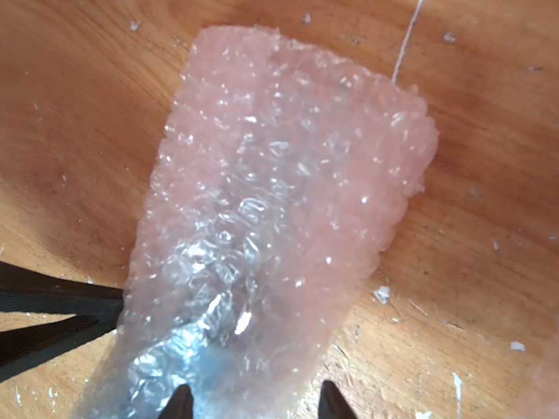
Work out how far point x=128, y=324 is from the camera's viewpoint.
Looks like 14 cm.
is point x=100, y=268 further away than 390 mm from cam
No.
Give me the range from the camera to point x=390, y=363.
14 cm from the camera.
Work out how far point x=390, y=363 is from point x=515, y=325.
I'd say 5 cm.
